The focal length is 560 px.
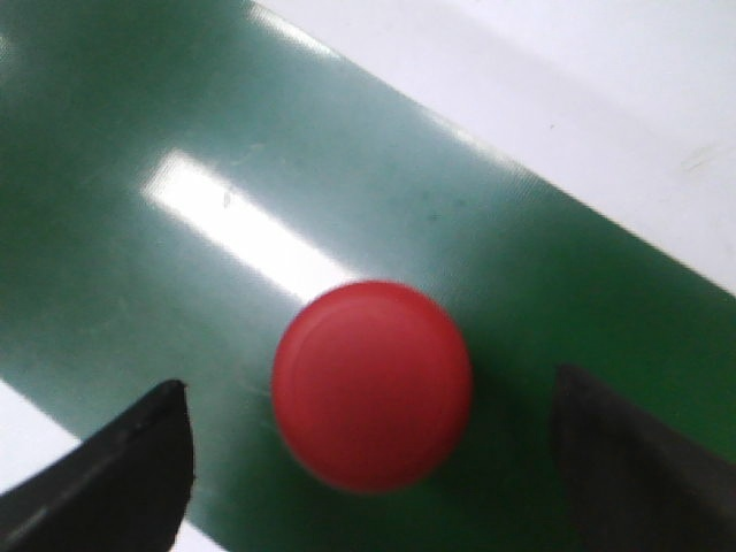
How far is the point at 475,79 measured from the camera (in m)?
0.264

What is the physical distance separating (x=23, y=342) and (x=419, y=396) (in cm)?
14.0

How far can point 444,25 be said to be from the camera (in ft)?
0.880

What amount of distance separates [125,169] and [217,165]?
0.101 feet

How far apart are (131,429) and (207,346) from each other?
0.294 ft

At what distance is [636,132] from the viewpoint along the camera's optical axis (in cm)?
25.7

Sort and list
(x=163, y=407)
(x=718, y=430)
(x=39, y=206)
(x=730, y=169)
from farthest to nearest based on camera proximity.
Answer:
(x=730, y=169) → (x=39, y=206) → (x=718, y=430) → (x=163, y=407)

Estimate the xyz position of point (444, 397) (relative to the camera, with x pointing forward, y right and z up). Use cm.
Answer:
(11.5, 1.6, -2.7)

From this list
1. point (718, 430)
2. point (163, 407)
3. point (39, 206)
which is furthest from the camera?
point (39, 206)

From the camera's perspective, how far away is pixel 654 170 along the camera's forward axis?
10.00 inches

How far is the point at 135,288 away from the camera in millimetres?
184

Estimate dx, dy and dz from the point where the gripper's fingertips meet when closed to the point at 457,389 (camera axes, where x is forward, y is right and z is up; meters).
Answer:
(0.000, 0.016, 0.006)

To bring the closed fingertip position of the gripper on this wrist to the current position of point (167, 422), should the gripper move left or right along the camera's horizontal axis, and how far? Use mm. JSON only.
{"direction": "left", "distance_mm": 37}

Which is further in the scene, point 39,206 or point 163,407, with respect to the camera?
point 39,206

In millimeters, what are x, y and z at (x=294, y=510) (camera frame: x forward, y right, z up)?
(173, -21, -75)

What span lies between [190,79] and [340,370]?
0.414 feet

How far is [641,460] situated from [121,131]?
179 mm

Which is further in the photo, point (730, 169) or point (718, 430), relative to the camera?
point (730, 169)

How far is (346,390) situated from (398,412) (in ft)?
0.037

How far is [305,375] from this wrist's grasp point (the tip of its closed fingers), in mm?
17

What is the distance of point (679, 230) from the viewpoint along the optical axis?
0.820 feet

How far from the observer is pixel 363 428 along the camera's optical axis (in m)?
0.114

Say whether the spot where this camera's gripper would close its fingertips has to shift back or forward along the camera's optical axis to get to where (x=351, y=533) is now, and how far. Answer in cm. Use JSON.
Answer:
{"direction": "forward", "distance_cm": 5.4}

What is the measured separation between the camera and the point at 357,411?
0.115 meters

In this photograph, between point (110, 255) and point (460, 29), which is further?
point (460, 29)

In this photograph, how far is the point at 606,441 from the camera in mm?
91

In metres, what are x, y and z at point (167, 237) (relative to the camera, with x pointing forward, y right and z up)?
(0.186, -0.065, 0.008)
